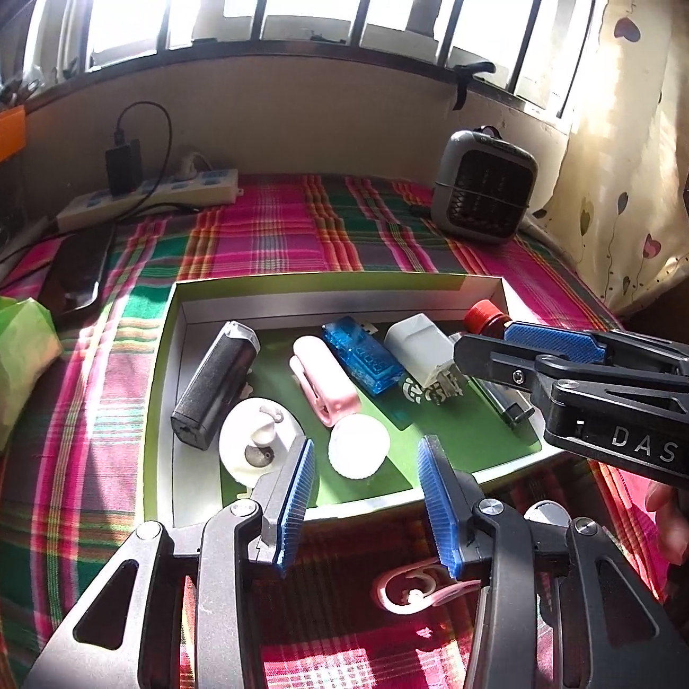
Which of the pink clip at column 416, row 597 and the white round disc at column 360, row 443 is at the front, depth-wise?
Closer: the pink clip

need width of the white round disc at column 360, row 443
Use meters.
Probably around 0.028 m.

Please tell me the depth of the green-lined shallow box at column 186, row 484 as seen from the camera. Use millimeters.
About 131 mm.

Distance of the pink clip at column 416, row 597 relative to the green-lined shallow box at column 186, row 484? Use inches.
Roughly 4.5 in in a straight line.

